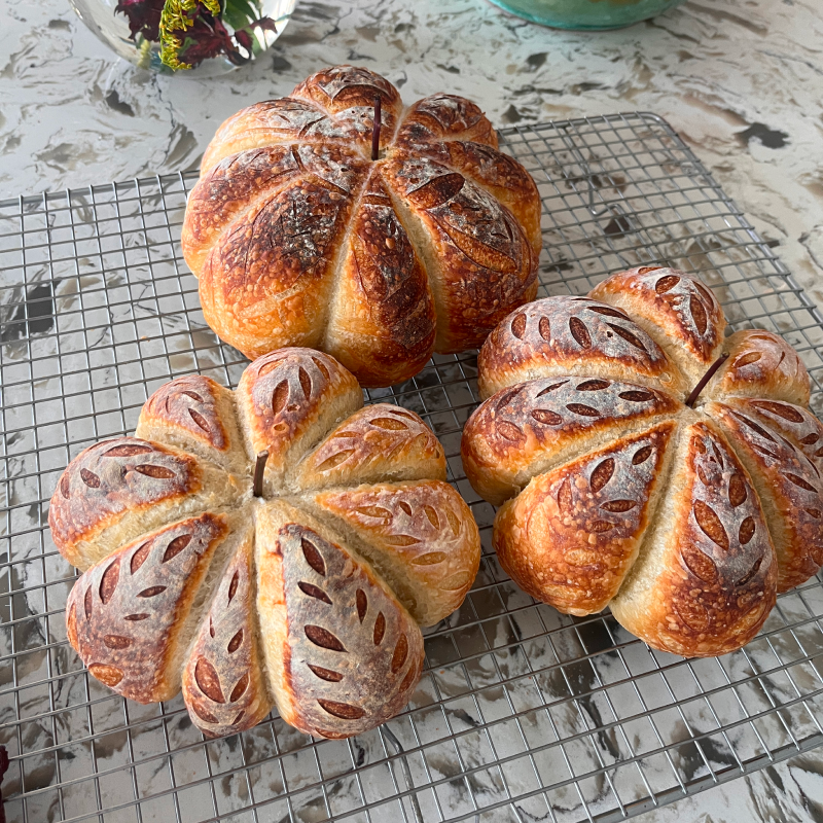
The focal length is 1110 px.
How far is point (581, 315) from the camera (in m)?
0.54
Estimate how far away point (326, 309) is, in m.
0.56
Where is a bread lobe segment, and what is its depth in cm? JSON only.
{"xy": [330, 630], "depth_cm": 46.5}
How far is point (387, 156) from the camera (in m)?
0.58
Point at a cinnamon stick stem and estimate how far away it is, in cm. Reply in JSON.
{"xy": [376, 131], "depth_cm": 56.8}
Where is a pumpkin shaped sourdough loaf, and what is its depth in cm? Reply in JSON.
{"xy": [264, 549], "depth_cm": 47.3}
